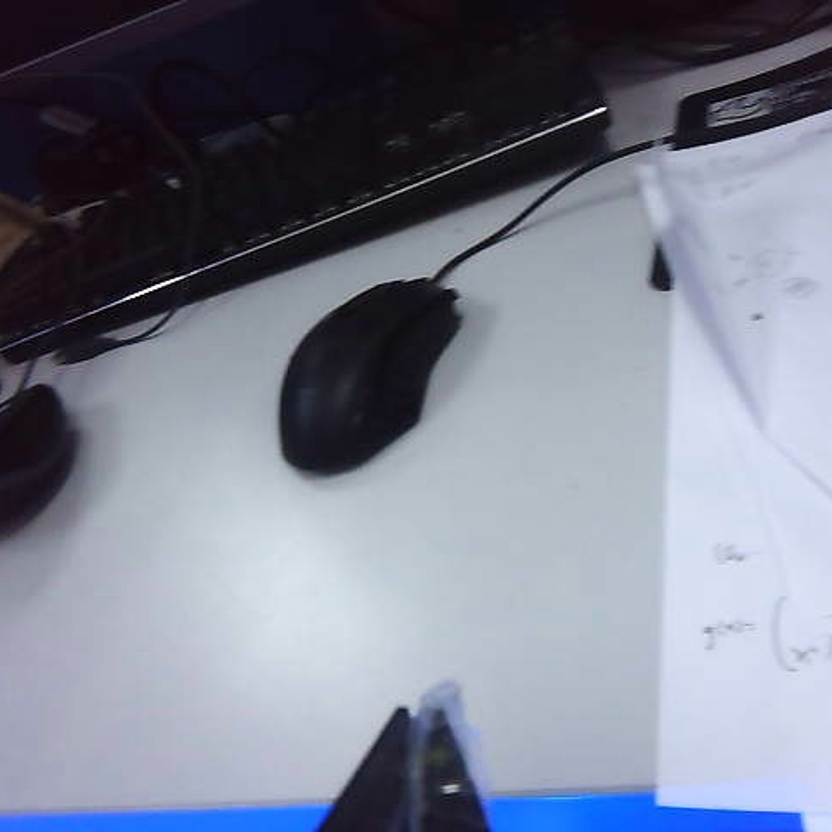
> Check the distance from my fingertips to the black mouse at 361,368. I need it in inches. A rough figure will do.
10 in
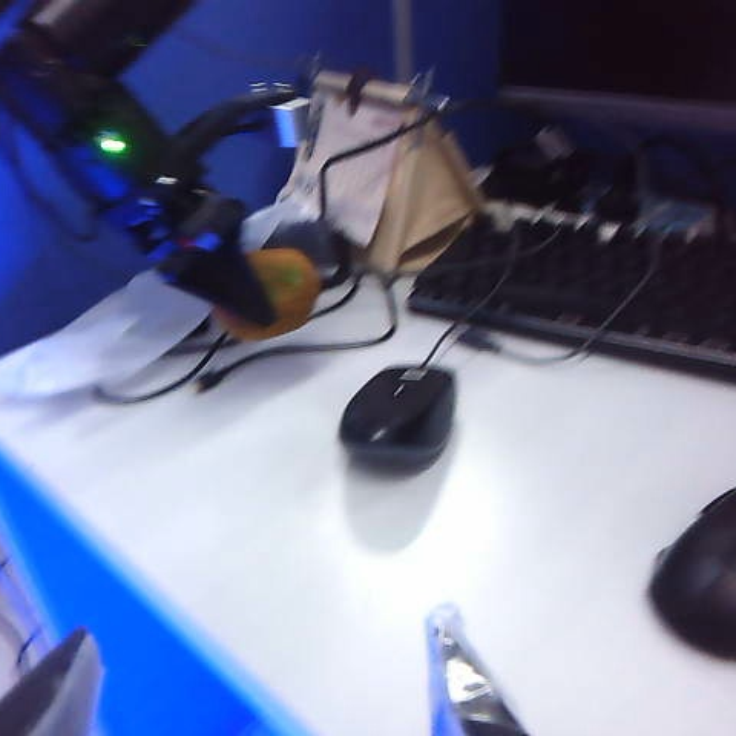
> Check the distance from my fingertips to the black mouse at 729,589. I need it in inches. A rough figure will do.
11 in
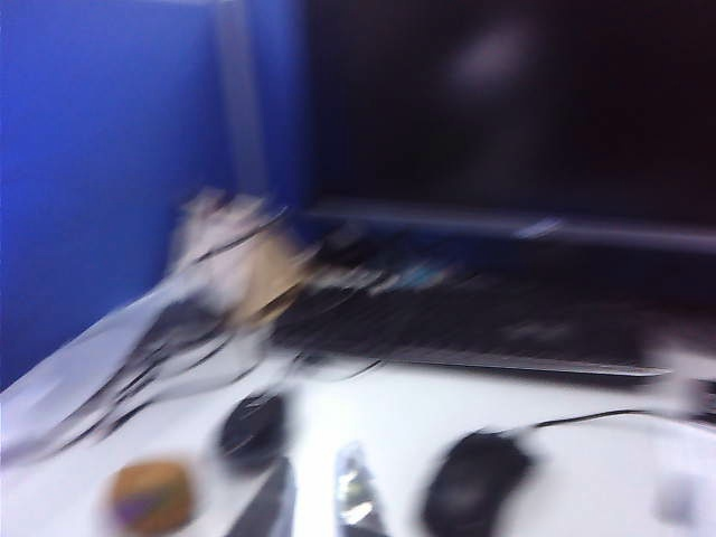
> Check the distance from my fingertips to the black mouse at 486,463. I need it in inches. A rough figure will do.
13 in
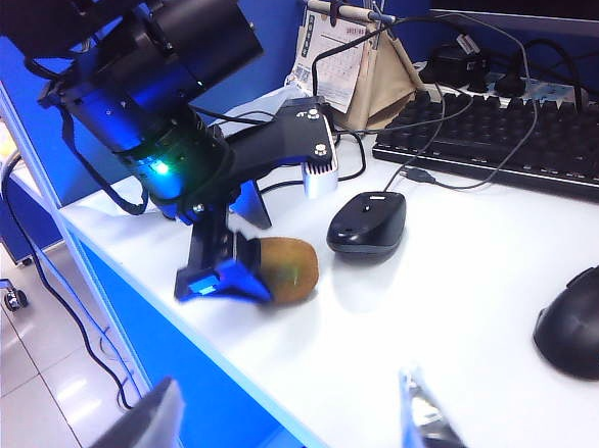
> Check the distance from my fingertips to the black mouse at 594,333. I need it in inches. A rough figure will do.
11 in
